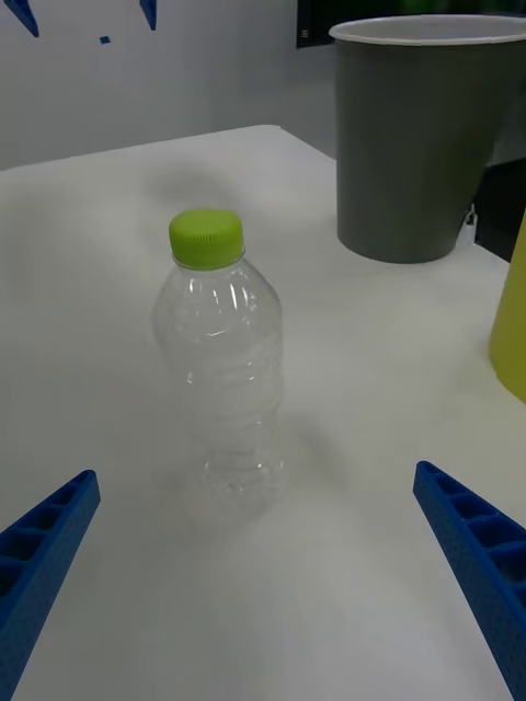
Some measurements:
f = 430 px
The spot at column 16, row 269 appears at a camera distance of 55.0 cm.
The spot at column 82, row 574 appears at a camera distance of 26.8 cm.
The spot at column 412, row 685 appears at a camera distance of 22.3 cm.
The spot at column 309, row 360 appears at a camera distance of 41.1 cm.
The spot at column 91, row 147 appears at a camera distance of 163.1 cm.
